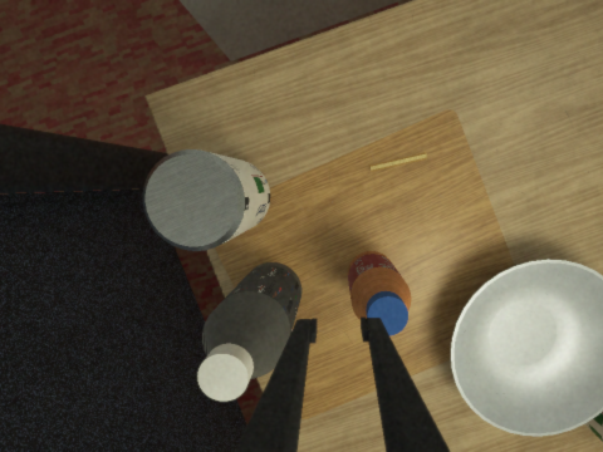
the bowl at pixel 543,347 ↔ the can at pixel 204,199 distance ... 37.7 cm
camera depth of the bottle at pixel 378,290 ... 26.2 cm
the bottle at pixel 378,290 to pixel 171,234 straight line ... 15.9 cm
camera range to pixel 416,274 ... 35.9 cm
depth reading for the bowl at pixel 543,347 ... 35.1 cm
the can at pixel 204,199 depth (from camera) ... 25.7 cm
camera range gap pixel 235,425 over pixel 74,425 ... 46.5 cm
